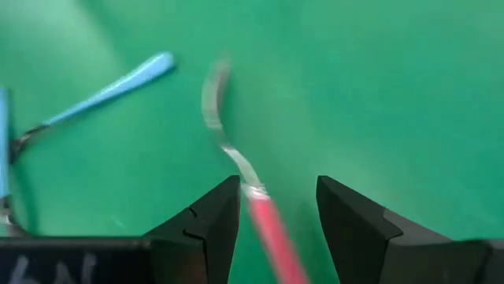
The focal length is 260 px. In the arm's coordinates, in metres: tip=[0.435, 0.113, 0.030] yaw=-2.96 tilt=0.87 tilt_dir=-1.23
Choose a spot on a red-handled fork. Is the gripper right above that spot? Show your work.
Red-handled fork: pixel (264, 217)
Where the gripper would land: (287, 202)
Error right in the picture ≈ -0.011 m
Error up in the picture ≈ -0.007 m
Picture right, in the arm's axes = (cos(yaw), sin(yaw)) = (cos(-2.96), sin(-2.96)) = (-0.984, -0.181)
Picture up, in the arm's axes = (-sin(yaw), cos(yaw)) = (0.181, -0.984)
Move = error right × picture right + error up × picture up = -0.011 × (-0.984, -0.181) + (-0.007) × (0.181, -0.984) = (0.010, 0.009) m
Target = tip + move = (0.435, 0.113) + (0.010, 0.009) = (0.445, 0.122) m
Length of the move = √(0.010² + 0.009²) = 0.013 m
Lined up (within 0.02 m)? 0.013 < 0.02, so yes
